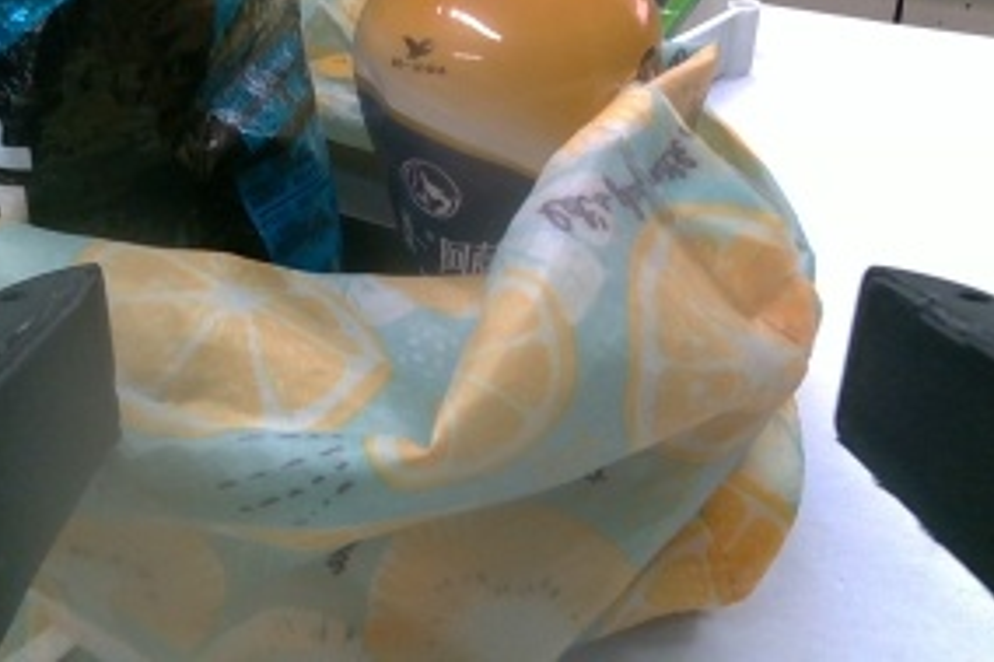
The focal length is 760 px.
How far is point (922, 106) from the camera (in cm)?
35.7
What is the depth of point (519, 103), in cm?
13.0
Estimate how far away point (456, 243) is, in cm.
15.1
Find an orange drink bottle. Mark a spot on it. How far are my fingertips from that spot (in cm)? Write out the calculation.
Where the fingertips would meet: pixel (465, 285), depth ≈ 11.2 cm
Orange drink bottle: pixel (505, 50), depth ≈ 12.8 cm
Forward = object depth − fingertip depth = 12.8 − 11.2 = 1.6 cm
Right of the fingertips ≈ 0.8 cm
Down from the fingertips ≈ -3.9 cm
Total distance = √(forward² + right² + down²) = √(1.6² + 0.8² + (-3.9)²) = 4.3 cm
